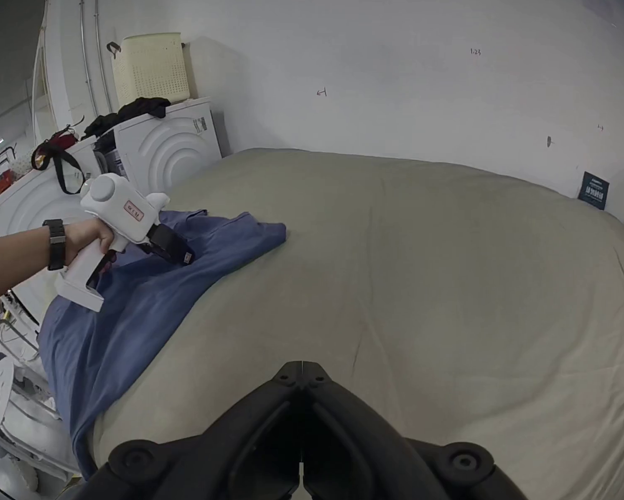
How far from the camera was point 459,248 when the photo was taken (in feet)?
1.19

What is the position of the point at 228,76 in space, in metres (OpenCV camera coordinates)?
(-0.440, -0.947, 1.019)

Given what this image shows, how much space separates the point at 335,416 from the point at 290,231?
40.2 centimetres

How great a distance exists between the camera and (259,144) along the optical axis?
1.20m

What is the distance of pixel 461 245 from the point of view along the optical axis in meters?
0.37

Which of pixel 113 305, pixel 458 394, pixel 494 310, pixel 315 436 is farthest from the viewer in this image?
pixel 113 305

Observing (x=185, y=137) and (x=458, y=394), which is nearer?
(x=458, y=394)

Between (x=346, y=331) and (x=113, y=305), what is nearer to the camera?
(x=346, y=331)

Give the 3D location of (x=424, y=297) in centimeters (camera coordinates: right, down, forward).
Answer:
(15.1, 6.2, 29.1)

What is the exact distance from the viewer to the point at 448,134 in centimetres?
76.5

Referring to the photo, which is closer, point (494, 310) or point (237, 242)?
point (494, 310)

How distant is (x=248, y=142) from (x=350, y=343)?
1276 mm

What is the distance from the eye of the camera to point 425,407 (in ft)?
0.59

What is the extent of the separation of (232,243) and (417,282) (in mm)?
308

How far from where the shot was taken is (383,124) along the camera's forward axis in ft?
2.85

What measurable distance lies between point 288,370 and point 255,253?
12.24 inches

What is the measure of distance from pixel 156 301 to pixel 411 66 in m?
1.06

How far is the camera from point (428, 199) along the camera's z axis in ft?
1.70

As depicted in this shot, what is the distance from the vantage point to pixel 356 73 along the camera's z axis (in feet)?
2.60

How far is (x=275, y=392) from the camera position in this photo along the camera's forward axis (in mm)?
77

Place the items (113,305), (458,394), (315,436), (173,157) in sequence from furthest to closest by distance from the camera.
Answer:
(173,157), (113,305), (458,394), (315,436)

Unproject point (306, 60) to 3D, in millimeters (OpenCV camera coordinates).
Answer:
(-19, -837, 834)

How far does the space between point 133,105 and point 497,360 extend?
1.39m
